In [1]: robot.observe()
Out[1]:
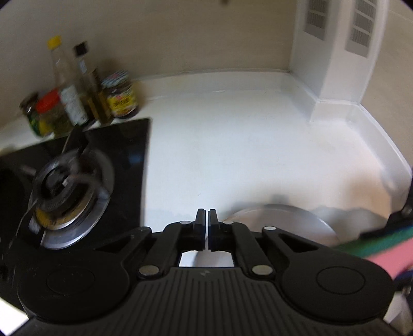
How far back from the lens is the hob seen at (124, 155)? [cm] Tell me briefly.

Estimated at 33.5 centimeters.

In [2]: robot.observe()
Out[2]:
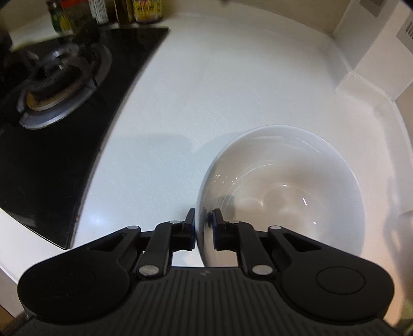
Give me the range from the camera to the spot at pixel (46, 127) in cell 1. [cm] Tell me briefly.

Close to 37.0 centimeters.

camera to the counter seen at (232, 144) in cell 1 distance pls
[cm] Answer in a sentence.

Its depth is about 35.0 centimeters.

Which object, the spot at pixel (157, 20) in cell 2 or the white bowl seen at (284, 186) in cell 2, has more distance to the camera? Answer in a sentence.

The spot at pixel (157, 20) in cell 2 is further.

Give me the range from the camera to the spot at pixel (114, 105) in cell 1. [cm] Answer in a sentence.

That's 37.6 centimeters.

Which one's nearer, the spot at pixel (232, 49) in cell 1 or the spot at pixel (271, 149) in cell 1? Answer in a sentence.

The spot at pixel (271, 149) in cell 1 is closer.

